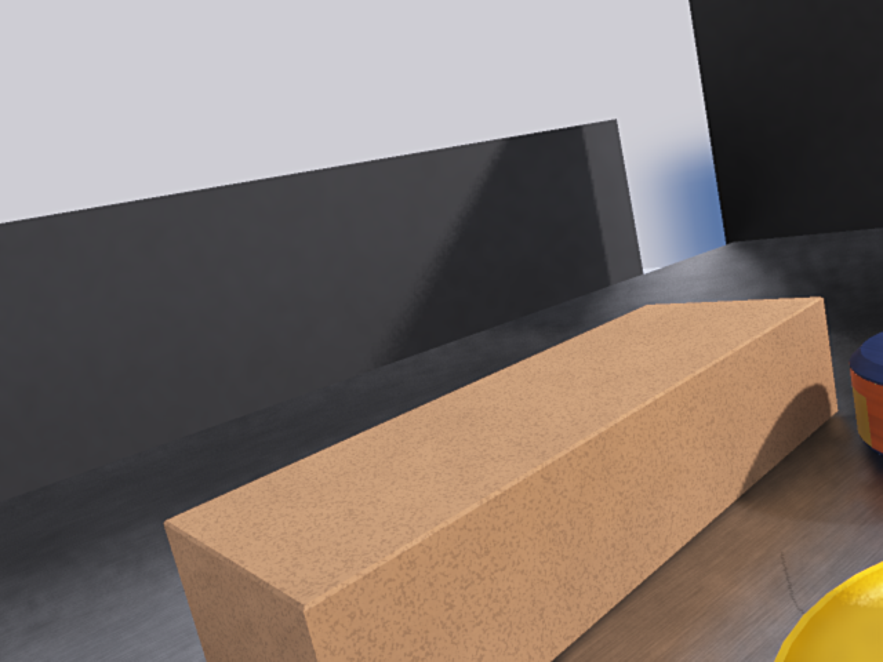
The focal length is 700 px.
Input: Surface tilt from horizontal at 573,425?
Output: 0°
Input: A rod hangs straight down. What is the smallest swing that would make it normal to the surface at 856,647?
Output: 24°
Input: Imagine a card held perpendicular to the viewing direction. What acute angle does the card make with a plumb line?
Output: 10°
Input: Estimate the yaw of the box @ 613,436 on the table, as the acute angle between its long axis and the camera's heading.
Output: 52°
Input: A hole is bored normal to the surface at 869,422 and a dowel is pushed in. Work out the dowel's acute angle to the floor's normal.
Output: 90°
